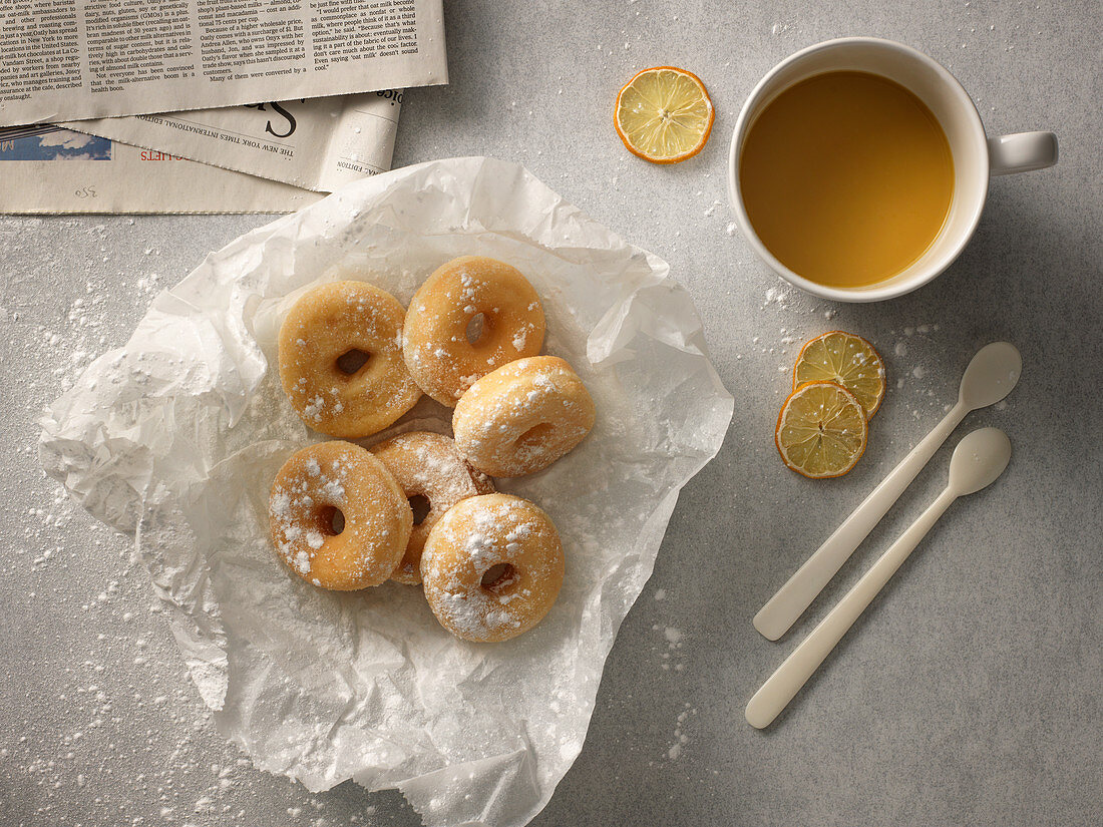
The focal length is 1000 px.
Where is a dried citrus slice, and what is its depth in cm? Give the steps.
Position in the image: (664, 114)
Edges: (616, 108), (712, 120)
Size in the image = √((712 - 616)² + (120 - 108)²) = 97 px
True size ≈ 3.6 cm
Depth = focal length × true size / size in the image = 1000 × 3.6 / 97 = 37.1 cm
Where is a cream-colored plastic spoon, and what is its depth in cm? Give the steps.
Position in the image: (839, 619)
Edges: (751, 724), (1003, 432)
Size in the image = √((1003 - 751)² + (724 - 432)²) = 386 px
True size ≈ 14.5 cm
Depth = focal length × true size / size in the image = 1000 × 14.5 / 386 = 37.6 cm
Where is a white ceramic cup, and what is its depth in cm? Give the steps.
Position in the image: (953, 123)
Edges: (739, 112), (1050, 165)
Size in the image = √((1050 - 739)² + (165 - 112)²) = 315 px
True size ≈ 10.5 cm
Depth = focal length × true size / size in the image = 1000 × 10.5 / 315 = 33.3 cm
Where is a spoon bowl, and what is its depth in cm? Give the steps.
Position in the image: (991, 375)
Edges: (966, 407), (1015, 346)
Size in the image = √((1015 - 966)² + (407 - 346)²) = 78 px
True size ≈ 3.0 cm
Depth = focal length × true size / size in the image = 1000 × 3.0 / 78 = 38.5 cm
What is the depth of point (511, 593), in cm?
34.9
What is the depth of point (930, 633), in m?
0.385
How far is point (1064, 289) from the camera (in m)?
0.384
